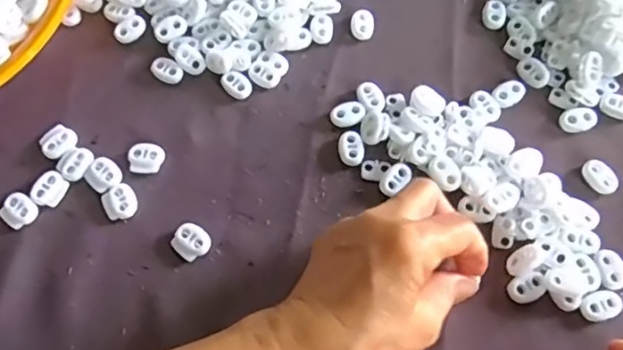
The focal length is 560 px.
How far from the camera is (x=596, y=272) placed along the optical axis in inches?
12.33

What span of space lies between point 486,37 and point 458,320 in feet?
0.63

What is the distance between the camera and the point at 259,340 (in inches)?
9.79

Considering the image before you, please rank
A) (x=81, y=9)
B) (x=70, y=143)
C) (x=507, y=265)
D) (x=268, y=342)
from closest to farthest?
(x=268, y=342) → (x=507, y=265) → (x=70, y=143) → (x=81, y=9)

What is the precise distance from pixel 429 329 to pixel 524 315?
0.08 m

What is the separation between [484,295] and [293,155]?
0.14 metres

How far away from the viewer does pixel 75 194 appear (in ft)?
1.13

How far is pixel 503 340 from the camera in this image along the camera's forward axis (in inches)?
12.03

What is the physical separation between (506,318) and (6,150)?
32.2 centimetres

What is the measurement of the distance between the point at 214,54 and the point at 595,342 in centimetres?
28.5

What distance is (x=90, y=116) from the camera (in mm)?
366

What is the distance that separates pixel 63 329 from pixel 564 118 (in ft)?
1.07

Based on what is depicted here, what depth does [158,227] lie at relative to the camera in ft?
1.10

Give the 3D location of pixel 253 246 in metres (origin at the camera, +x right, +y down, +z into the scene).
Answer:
(-0.034, 0.042, 0.329)

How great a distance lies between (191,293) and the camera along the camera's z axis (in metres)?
0.32

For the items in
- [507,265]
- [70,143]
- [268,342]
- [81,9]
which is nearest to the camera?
[268,342]

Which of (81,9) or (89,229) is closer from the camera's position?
(89,229)

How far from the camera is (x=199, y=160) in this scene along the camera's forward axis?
351mm

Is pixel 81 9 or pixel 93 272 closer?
pixel 93 272

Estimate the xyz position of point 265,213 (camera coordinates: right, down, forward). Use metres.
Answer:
(-0.028, 0.023, 0.338)

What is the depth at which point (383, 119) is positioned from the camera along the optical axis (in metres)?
0.35

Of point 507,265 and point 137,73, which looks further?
point 137,73

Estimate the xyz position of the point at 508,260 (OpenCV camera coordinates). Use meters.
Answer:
(0.112, 0.049, 0.319)
